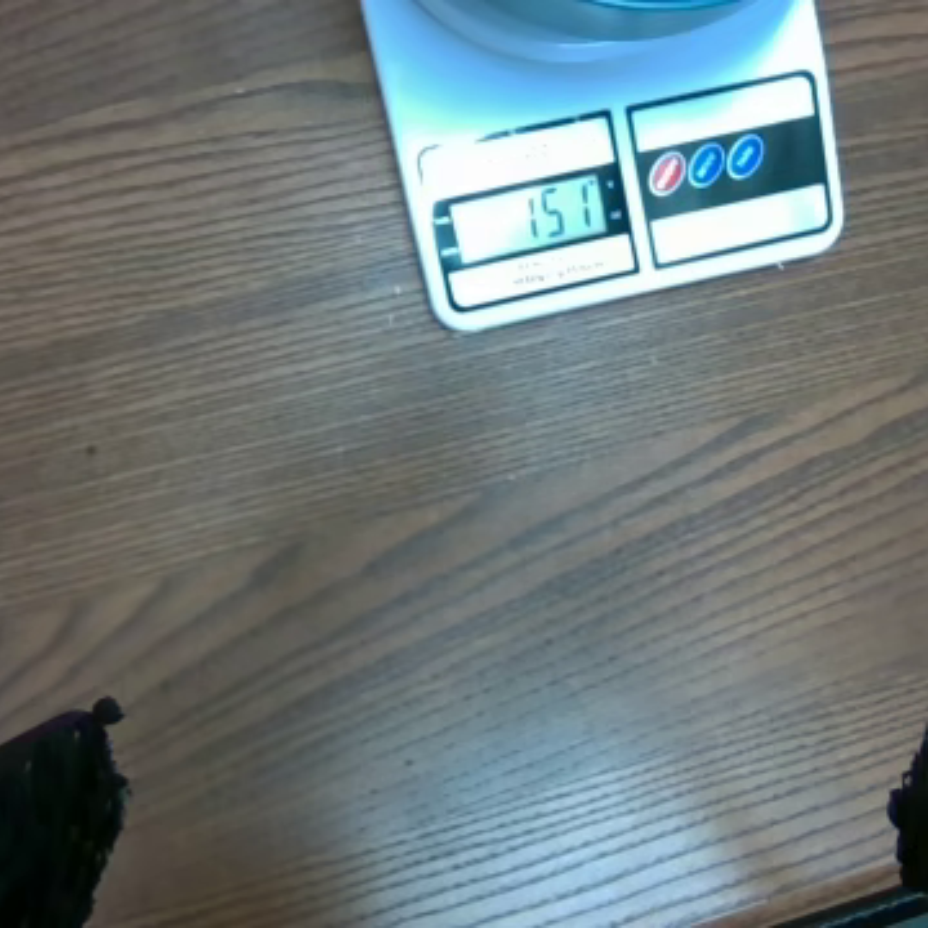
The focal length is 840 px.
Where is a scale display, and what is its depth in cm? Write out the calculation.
Pixel: (552, 215)
Endpoints: (457, 235), (601, 203)
Size in pixels = √((601 − 457)² + (235 − 203)²) = 148 px
Real size ≈ 5.1 cm
Depth = focal length × real size ÷ size in pixels = 840 × 5.1 ÷ 148 = 28.9 cm
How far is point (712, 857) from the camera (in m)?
0.338
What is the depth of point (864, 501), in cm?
33.0
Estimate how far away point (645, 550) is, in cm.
32.3
